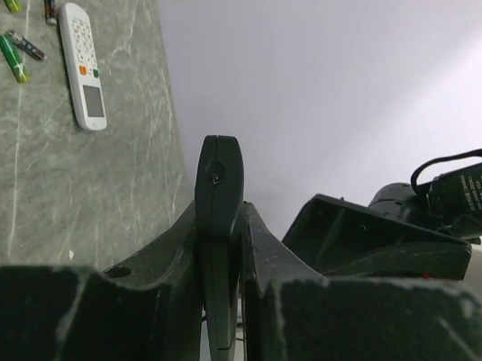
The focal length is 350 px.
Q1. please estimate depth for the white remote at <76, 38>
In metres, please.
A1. It's about 0.390 metres away.

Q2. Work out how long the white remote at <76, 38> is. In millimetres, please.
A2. Maybe 143 millimetres.

